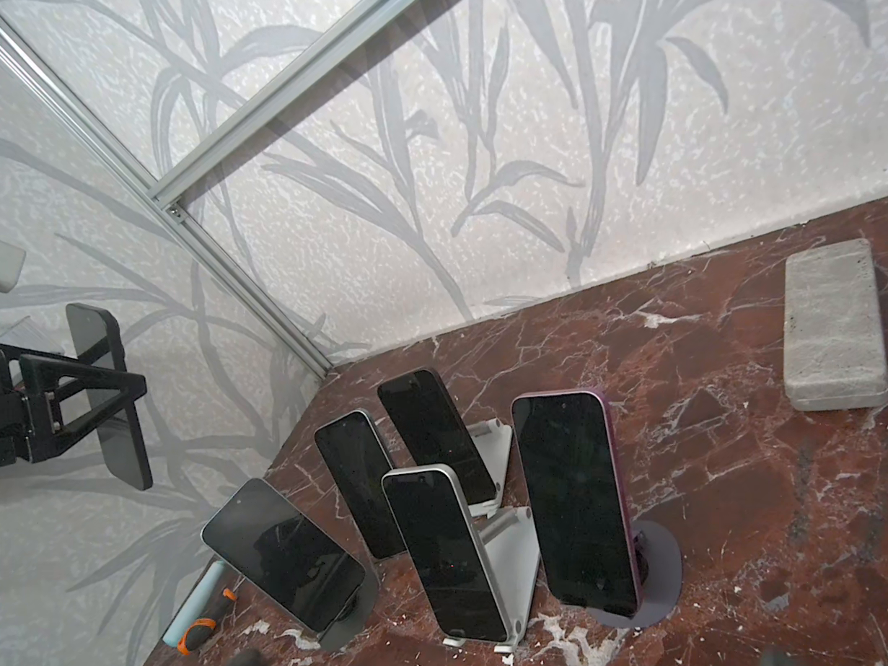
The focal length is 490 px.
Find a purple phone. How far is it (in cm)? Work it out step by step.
Pixel: (563, 431)
Opposite edges: (556, 392), (597, 607)
Apparent size = sqrt((597 - 556)^2 + (607 - 392)^2) = 219 px
Actual size ≈ 14.4 cm
Depth = focal length * actual size / apparent size = 490 * 14.4 / 219 = 32.2 cm
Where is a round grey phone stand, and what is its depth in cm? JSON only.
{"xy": [655, 542], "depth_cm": 39.2}
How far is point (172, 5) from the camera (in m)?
0.61
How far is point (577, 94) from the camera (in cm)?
56.0
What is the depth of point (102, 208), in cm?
77.0
